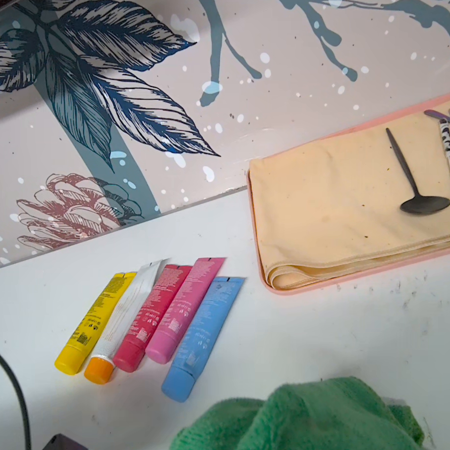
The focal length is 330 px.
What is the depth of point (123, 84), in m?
0.493
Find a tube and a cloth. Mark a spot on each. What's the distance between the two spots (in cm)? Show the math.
Tube: at (202, 334), depth ≈ 35.8 cm
Cloth: at (329, 189), depth ≈ 44.8 cm
Gap in the image plane ≈ 23.3 cm
Depth gap = 44.8 − 35.8 = 9.0 cm
Total distance = √(gap in the image plane² + depth gap²) = √(23.3² + 9.0²) = 25.0 cm
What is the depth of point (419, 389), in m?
0.273
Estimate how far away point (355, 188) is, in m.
0.433
